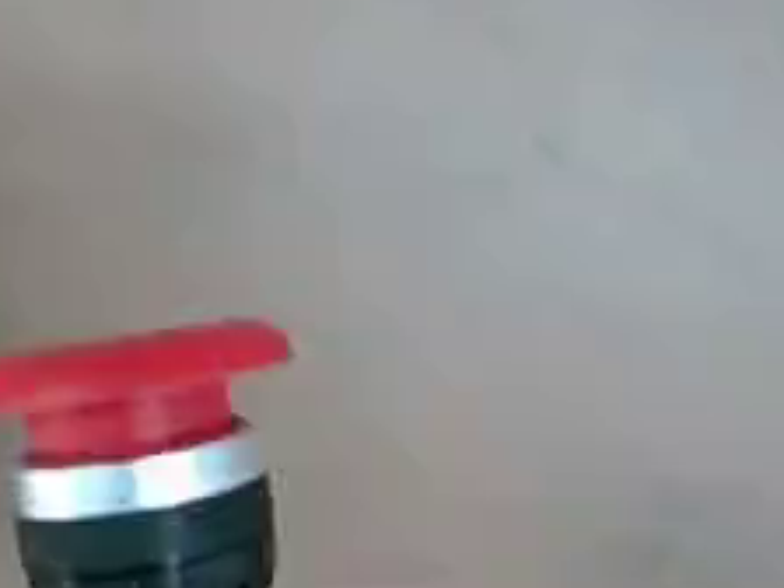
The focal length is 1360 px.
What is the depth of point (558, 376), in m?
0.320
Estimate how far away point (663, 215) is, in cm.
31.7
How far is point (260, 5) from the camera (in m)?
0.309
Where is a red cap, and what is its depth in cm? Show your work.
Position in the image: (138, 393)
Edge pixels: (118, 336), (136, 457)
Size in the image = √((136 - 118)² + (457 - 336)²) = 122 px
Real size ≈ 1.4 cm
Distance = focal length · real size / size in the image = 1360 · 1.4 / 122 = 15.6 cm
